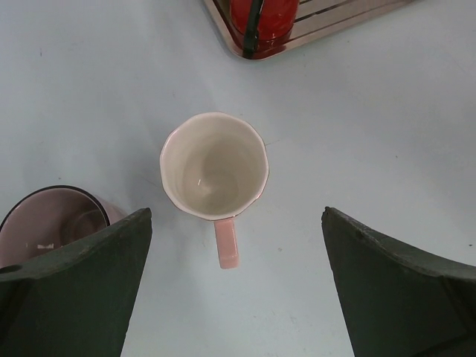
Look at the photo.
Distance of the cup at (213,160) from the lens?
=> Roughly 0.300 m.
Would you say the red mug at (278,13) is left or right of the gripper?
=> right
What's the lateral misalignment of the cup at (213,160) relative to the jaws?
=> 0.025 m left to line up with the cup at (213,160).
How far should you strafe to line up with the tray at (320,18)?
=> 0.110 m right or so.
Need depth of the red mug at (278,13) from the camera.
=> About 0.335 m.
